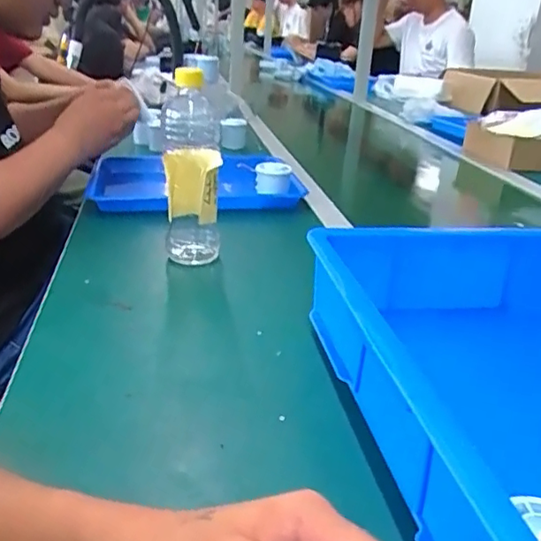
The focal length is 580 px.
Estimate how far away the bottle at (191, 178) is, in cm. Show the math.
Endpoints: (188, 67), (197, 265)
True span ~ 23.5 cm
Span in pixels = sqrt((197 - 188)**2 + (265 - 67)**2) = 198 px
Distance from the camera = focal length * true span / span in pixels = 580 * 23.5 / 198 = 68.8 cm
